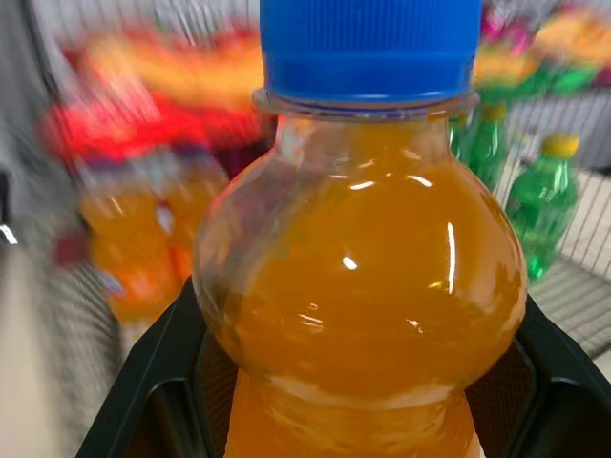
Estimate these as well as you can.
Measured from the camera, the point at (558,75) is 25.4 cm away.
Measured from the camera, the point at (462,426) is 7.5 cm away.
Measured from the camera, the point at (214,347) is 6.5 cm away.
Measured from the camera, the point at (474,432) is 7.5 cm away.
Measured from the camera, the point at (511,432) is 6.5 cm away.
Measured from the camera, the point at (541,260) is 38.9 cm away.
